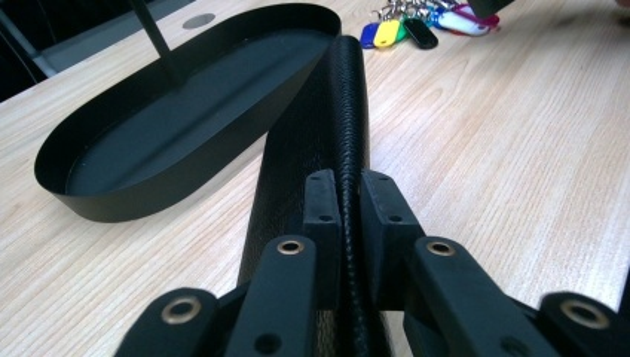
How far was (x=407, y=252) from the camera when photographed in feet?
0.253

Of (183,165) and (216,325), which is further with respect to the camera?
(183,165)

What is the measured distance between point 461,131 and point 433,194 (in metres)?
0.060

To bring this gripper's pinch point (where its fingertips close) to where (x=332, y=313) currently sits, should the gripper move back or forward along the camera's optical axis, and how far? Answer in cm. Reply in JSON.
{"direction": "back", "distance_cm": 2.6}

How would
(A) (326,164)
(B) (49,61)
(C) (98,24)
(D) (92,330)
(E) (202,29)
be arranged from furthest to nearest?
(C) (98,24)
(B) (49,61)
(E) (202,29)
(D) (92,330)
(A) (326,164)

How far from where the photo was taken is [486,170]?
0.656 ft

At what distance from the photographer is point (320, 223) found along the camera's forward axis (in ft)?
0.258

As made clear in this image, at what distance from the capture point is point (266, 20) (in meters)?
0.372

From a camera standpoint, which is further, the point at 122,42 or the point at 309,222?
the point at 122,42

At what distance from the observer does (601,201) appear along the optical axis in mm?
173

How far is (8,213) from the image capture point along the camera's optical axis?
0.255 m

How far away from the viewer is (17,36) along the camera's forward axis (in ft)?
3.908

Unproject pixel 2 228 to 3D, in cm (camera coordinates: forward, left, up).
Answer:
(24.5, 23.9, -3.8)

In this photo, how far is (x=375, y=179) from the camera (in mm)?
101

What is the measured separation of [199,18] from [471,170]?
0.449 meters

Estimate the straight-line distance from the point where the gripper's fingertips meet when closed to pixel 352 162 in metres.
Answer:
0.021

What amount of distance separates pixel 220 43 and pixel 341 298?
1.151 feet

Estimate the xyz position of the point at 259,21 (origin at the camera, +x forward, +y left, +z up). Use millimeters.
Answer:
(372, 65, 182)

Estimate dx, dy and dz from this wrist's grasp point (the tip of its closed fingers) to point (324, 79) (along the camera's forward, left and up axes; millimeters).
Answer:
(78, 4, 66)

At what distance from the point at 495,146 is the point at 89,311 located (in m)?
0.268

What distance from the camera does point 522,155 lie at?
7.96 inches

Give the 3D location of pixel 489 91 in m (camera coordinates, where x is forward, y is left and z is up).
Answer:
(0.248, -0.135, 0.068)

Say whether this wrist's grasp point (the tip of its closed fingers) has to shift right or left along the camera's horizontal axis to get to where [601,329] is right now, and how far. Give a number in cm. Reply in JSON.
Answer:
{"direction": "right", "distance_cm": 3.6}

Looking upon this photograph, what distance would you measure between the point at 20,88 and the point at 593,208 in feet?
5.914

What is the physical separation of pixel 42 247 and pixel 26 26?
4.903ft

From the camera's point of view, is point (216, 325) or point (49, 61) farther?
point (49, 61)

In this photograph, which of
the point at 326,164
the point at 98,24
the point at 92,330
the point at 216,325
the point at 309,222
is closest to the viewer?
the point at 216,325
